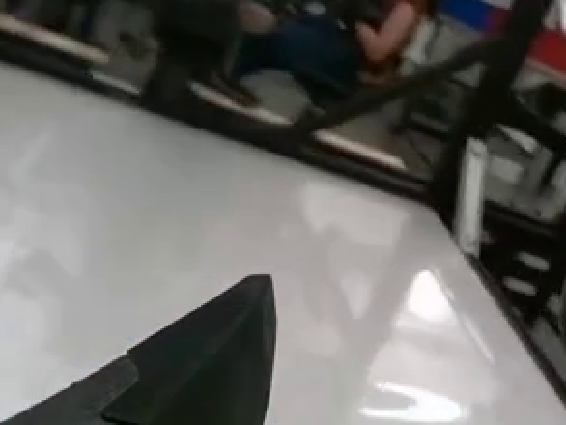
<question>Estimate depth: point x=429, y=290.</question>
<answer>approximately 59.4 cm</answer>
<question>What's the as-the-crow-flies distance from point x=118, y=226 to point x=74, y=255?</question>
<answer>approximately 6.0 cm</answer>
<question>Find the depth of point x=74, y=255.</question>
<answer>approximately 42.5 cm</answer>
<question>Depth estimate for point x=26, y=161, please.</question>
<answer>approximately 52.4 cm</answer>
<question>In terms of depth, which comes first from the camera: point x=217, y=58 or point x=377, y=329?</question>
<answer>point x=377, y=329</answer>
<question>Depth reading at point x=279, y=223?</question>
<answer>approximately 60.5 cm</answer>
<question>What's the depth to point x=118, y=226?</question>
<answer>approximately 48.1 cm</answer>
